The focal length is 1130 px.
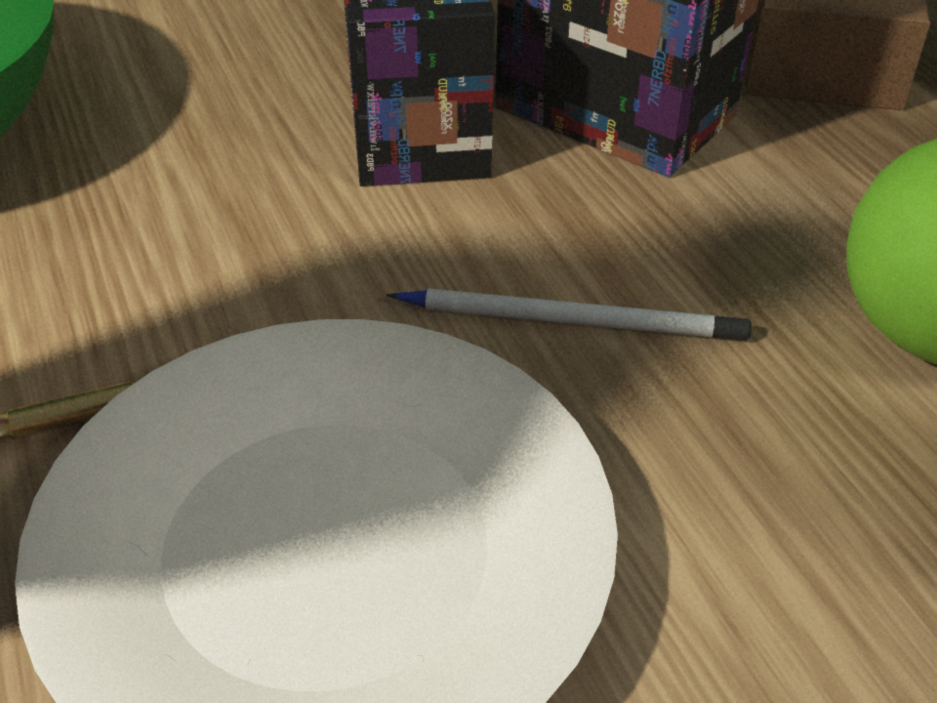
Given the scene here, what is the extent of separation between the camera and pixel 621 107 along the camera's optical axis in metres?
0.487

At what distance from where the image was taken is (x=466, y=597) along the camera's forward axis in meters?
0.332

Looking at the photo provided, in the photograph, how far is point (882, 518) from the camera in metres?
0.359

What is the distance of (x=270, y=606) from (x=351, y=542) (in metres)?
0.032

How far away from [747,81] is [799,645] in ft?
1.013

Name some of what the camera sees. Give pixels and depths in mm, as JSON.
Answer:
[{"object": "pen", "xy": [579, 313], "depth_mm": 419}, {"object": "box", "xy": [422, 89], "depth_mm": 457}]

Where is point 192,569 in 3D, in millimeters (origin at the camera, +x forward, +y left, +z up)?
(339, 83, -66)

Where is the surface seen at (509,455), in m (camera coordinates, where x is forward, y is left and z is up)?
(0.363, -0.013, -0.034)

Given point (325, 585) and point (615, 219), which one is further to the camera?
point (615, 219)

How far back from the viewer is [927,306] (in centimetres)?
37.0

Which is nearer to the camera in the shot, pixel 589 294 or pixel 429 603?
pixel 429 603

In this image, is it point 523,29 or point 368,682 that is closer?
point 368,682

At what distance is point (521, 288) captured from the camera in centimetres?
43.9

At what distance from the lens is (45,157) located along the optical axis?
50.2 centimetres

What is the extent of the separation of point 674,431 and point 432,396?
0.084 m

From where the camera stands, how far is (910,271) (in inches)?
14.56

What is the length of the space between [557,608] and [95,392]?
17.7 centimetres

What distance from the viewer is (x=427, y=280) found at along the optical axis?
0.443 meters
